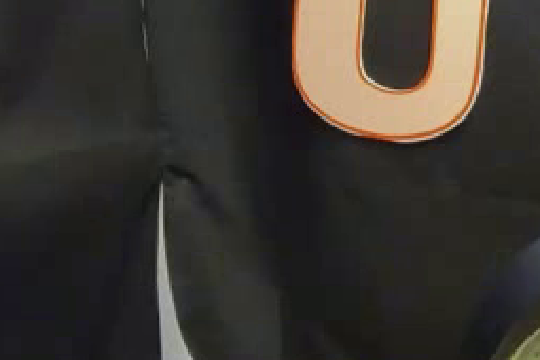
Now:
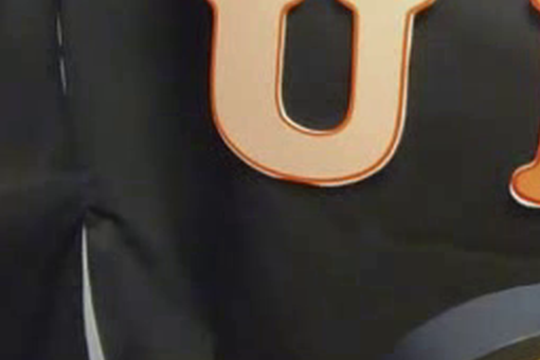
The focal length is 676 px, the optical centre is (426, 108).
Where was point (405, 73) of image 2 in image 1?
[482, 35]
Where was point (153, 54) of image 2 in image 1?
[232, 18]
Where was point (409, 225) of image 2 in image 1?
[484, 179]
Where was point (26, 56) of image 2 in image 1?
[110, 19]
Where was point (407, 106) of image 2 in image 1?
[484, 67]
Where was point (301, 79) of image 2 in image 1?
[381, 40]
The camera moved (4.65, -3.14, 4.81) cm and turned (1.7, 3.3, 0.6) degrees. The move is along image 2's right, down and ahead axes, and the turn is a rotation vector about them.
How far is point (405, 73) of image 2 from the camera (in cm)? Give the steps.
Match in image 1: (482, 35)
Lens distortion: too large to triangulate
Estimated depth ≈ 80.8 cm
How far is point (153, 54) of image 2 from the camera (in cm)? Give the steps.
Match in image 1: (232, 18)
Lens distortion: too large to triangulate
Estimated depth ≈ 90.3 cm
